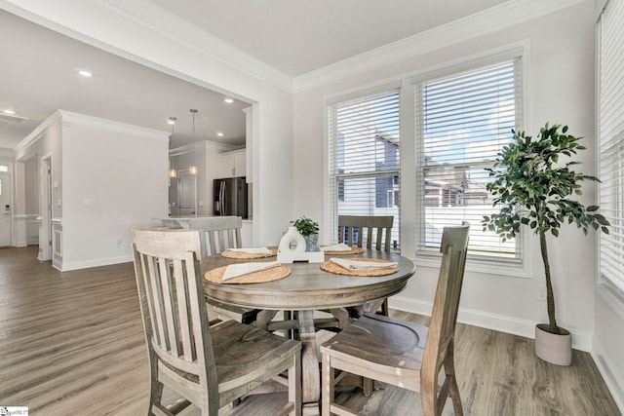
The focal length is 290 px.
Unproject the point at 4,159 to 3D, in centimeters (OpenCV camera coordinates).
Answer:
(-815, -129, 775)

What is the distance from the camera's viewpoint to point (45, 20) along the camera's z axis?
194 cm

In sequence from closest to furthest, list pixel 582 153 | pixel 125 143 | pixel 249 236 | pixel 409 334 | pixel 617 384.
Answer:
pixel 409 334, pixel 617 384, pixel 582 153, pixel 249 236, pixel 125 143

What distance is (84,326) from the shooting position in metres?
2.69

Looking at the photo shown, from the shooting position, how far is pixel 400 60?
3.09m

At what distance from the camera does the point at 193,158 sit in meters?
7.31

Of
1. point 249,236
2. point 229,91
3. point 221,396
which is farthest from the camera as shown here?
point 249,236

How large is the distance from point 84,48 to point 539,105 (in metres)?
4.25

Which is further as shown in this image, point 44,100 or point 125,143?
point 125,143

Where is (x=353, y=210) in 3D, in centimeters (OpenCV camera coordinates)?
(50, 4, 352)

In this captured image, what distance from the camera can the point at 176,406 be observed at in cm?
132

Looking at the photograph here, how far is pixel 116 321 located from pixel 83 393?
1230 millimetres

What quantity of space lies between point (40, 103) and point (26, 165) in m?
5.15

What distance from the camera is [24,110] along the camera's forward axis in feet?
15.9

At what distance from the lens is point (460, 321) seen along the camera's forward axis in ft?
8.91

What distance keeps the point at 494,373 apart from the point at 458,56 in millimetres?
2644

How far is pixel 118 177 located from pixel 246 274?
5.50 m

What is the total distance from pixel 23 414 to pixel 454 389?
7.17 feet

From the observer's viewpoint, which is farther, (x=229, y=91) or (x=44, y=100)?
(x=44, y=100)

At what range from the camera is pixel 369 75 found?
3305mm

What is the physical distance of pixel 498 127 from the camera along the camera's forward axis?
8.43 feet

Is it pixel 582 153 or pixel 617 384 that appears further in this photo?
pixel 582 153

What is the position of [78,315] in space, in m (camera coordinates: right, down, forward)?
(-2.37, 1.09, 2.97)
